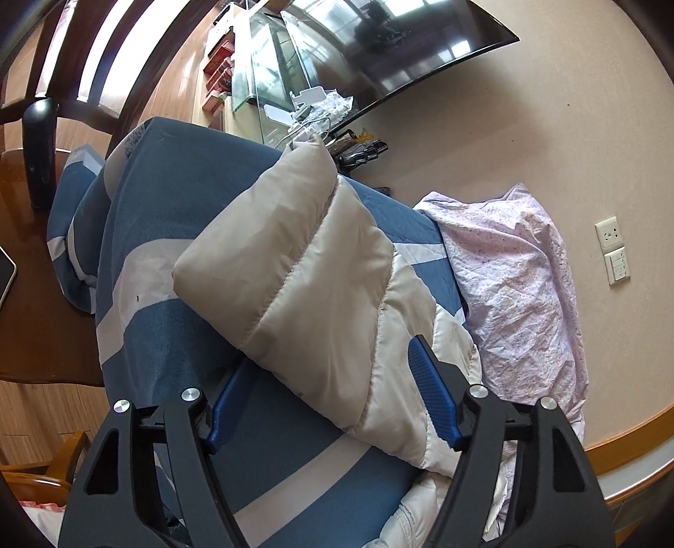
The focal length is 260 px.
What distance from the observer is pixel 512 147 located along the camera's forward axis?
0.560 m

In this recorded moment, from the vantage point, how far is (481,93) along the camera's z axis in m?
0.584

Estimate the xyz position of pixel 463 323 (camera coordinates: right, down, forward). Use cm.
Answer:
(24.7, 9.5, 45.5)

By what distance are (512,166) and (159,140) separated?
2.599 ft

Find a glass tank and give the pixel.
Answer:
(269, 68)

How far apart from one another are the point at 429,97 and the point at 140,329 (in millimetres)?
959

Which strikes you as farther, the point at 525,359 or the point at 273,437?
the point at 525,359

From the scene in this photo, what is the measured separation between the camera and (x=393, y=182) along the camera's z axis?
0.802 metres

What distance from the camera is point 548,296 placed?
429 millimetres

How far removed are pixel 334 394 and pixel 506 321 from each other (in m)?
0.454

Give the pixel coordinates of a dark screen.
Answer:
[400, 38]

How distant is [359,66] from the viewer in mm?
649

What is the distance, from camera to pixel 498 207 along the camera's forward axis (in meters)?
0.507

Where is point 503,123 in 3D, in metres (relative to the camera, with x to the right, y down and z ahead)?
(0.503, -0.452, 0.562)

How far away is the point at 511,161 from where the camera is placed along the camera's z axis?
56.8 centimetres

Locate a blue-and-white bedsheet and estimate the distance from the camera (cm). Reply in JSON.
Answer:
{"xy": [168, 329], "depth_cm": 9.0}

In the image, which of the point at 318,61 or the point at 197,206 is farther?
the point at 318,61

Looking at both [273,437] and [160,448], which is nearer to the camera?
[160,448]

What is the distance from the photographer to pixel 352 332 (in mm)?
144

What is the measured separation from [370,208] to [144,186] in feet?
0.725
